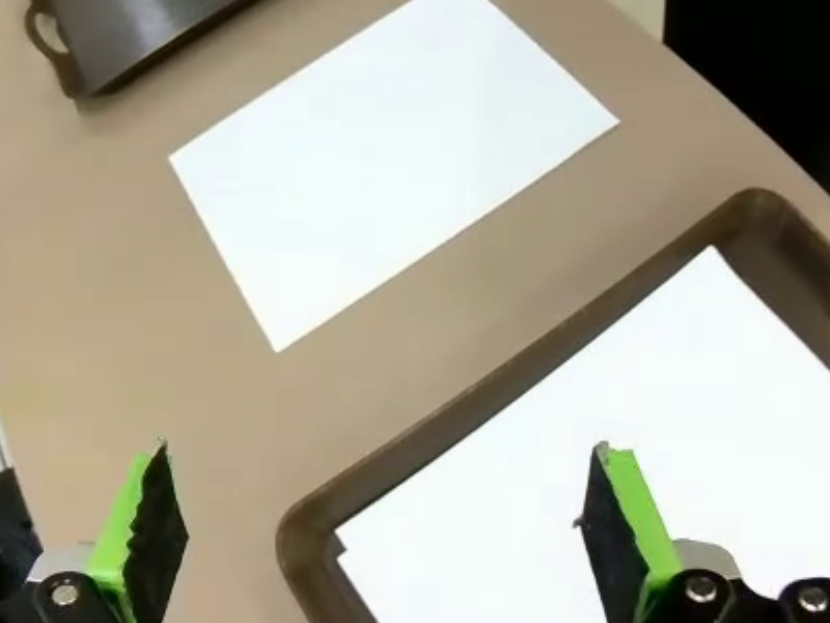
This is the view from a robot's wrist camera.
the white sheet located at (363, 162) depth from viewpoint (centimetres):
55.9
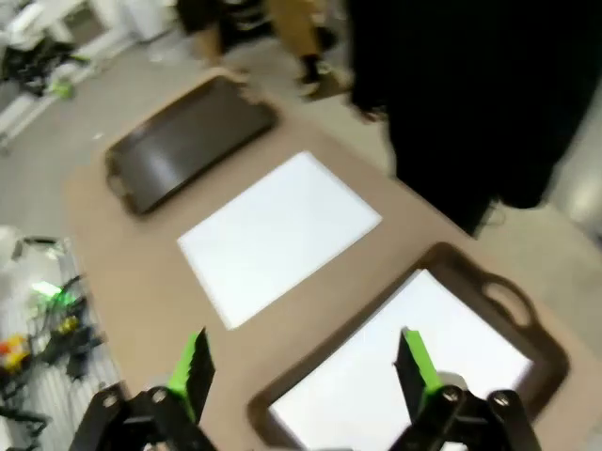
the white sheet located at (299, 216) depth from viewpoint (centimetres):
58.2
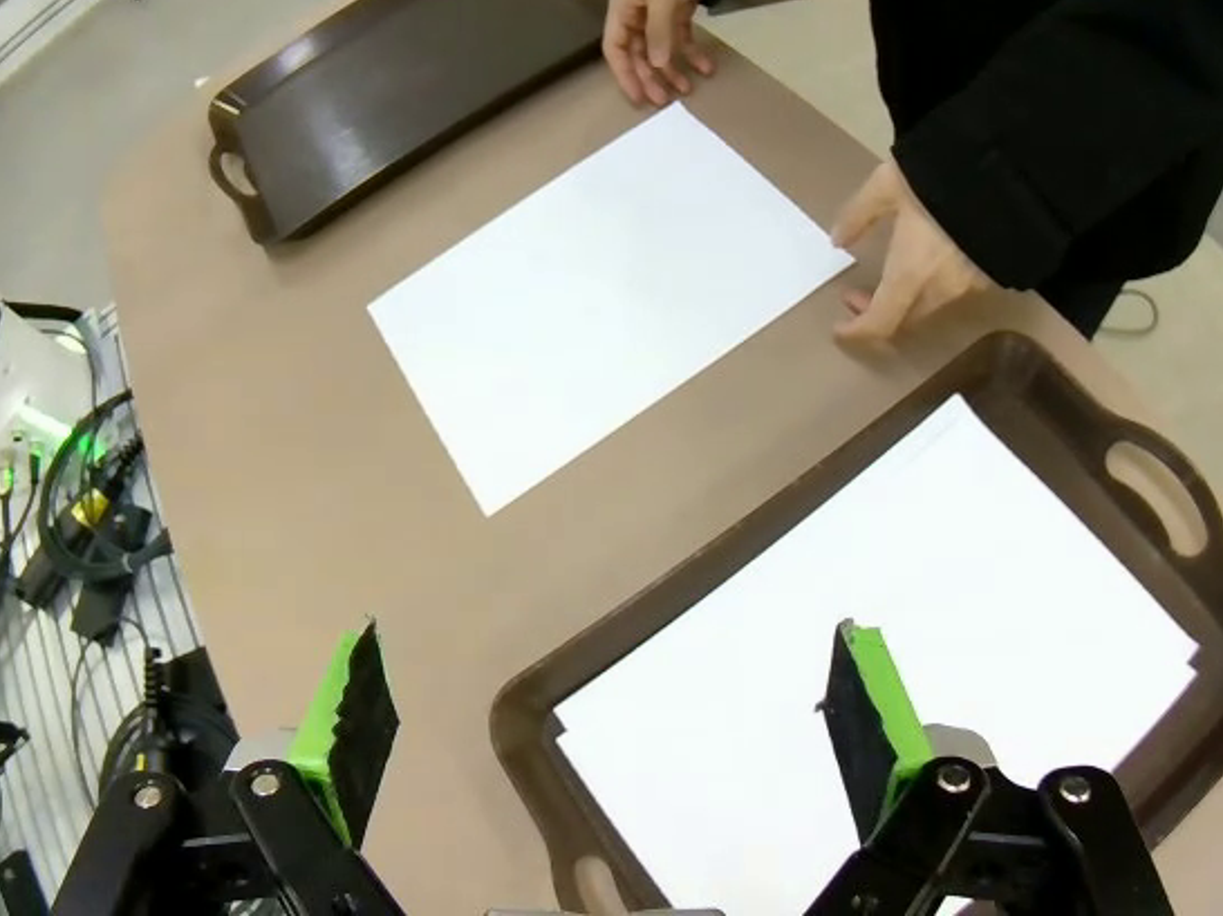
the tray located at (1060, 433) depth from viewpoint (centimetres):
43.1
